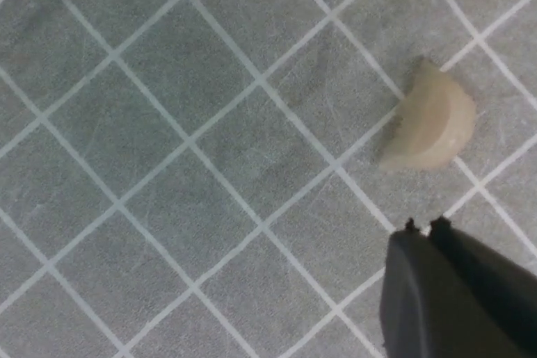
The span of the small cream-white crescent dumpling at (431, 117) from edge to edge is 3 centimetres.
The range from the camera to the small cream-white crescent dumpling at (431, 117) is 25 centimetres.
